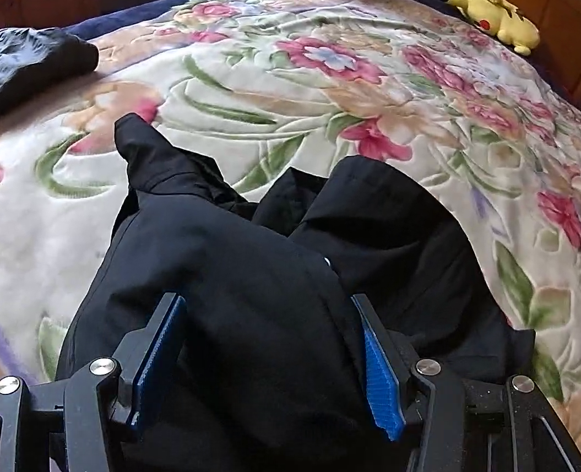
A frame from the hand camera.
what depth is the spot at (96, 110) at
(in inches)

I'd estimate 13.8 in.

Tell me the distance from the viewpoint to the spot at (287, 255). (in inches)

The depth is 5.5 in.

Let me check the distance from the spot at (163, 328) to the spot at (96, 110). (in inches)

They're about 14.7 in apart.

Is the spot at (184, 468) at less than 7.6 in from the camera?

yes

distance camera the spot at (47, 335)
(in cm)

Maybe 19.5 cm.

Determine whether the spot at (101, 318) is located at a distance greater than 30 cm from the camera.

no

